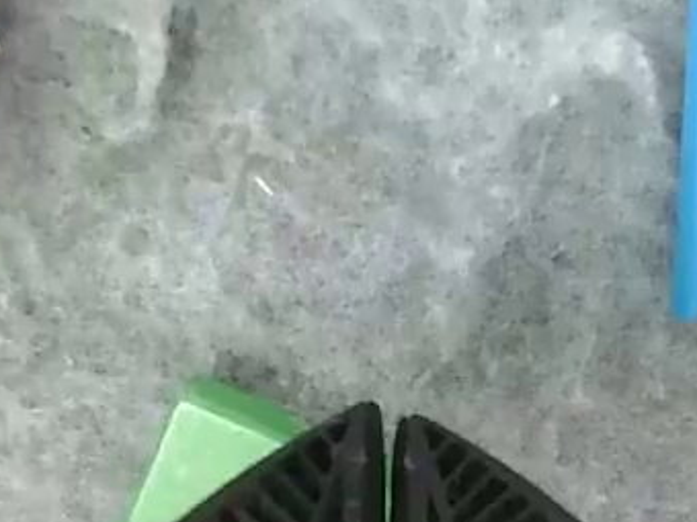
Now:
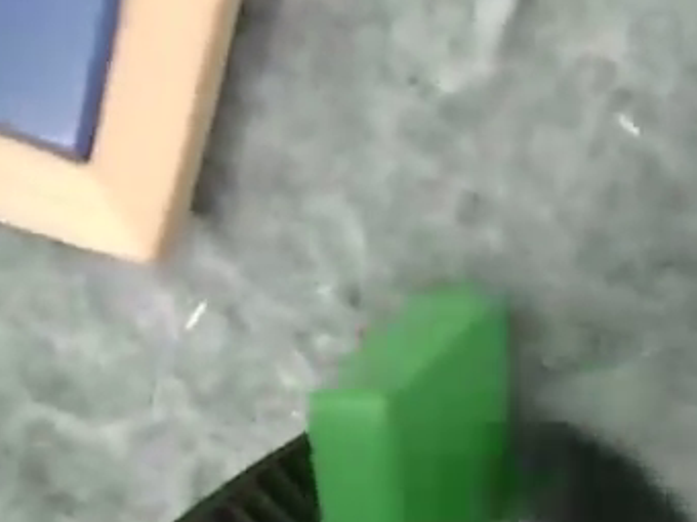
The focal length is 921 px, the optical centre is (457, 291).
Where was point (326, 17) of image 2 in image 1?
[17, 71]
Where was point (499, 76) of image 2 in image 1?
[157, 133]
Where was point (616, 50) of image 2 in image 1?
[254, 122]
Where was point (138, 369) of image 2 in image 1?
out of view
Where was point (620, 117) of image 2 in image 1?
[256, 177]
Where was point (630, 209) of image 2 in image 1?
[266, 253]
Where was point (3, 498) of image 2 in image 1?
out of view
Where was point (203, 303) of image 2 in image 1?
out of view
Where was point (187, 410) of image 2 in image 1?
out of view
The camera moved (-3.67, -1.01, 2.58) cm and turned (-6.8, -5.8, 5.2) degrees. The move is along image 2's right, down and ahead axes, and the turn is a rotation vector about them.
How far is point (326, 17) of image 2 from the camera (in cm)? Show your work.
In image 1: (17, 71)
Lens distortion: small
Without the rotation = (17, 71) rotated by (6.8, 5.8, -5.2) degrees = (92, 1)
Disparity in x = 92 - 326 = -234 px
Pixels from centre = 92 - 457 = -365 px
Depth = (focal length * move right - pixels from centre * move ahead) / disparity = (921 * (-3.67) - (-365) * 2.58) / (-234) = (-3380.07 - (-941.7)) / (-234) = -2438.37 / (-234) = 10.4 cm
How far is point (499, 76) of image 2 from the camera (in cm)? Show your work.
In image 1: (157, 133)
Lens distortion: small
Without the rotation = (157, 133) rotated by (6.8, 5.8, -5.2) degrees = (233, 48)
Disparity in x = 233 - 499 = -266 px
Pixels from centre = 233 - 457 = -224 px
Depth = (focal length * move right - pixels from centre * move ahead) / disparity = (921 * (-3.67) - (-224) * 2.58) / (-266) = (-3380.07 - (-577.92)) / (-266) = -2802.15 / (-266) = 10.5 cm
